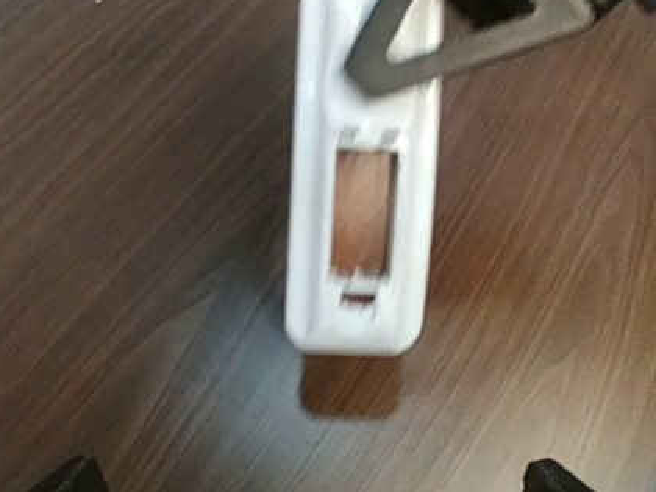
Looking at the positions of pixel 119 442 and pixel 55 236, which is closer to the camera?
pixel 119 442

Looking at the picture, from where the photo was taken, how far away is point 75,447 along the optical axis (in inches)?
9.46

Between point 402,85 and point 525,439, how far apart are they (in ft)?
0.635

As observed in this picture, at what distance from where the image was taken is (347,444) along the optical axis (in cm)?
24.8

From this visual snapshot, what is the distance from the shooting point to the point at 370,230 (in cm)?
17.3

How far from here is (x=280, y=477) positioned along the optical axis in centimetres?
24.0

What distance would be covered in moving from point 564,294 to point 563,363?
0.041 metres

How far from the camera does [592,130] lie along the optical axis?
0.341 meters

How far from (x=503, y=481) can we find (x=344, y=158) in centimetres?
18.4

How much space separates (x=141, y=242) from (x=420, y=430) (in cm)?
18.7

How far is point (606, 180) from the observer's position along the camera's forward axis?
12.68 inches

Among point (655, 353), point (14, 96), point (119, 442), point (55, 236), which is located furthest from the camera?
point (14, 96)

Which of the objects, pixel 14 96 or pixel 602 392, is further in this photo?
pixel 14 96

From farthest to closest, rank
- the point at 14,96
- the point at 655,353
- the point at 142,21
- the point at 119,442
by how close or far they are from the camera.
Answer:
the point at 142,21 > the point at 14,96 > the point at 655,353 > the point at 119,442

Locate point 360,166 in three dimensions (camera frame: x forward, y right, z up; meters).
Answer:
(0.169, 0.010, 0.026)

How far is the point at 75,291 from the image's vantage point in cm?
28.0

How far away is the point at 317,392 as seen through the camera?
259 mm

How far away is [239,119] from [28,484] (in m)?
0.258

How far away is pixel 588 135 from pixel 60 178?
36.6 centimetres

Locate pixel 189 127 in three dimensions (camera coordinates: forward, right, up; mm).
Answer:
(334, -92, 78)

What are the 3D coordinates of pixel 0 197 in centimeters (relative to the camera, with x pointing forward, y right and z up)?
(30.8, -22.1, 3.1)

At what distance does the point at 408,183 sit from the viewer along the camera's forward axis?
16.8 centimetres

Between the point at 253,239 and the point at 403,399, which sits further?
the point at 253,239
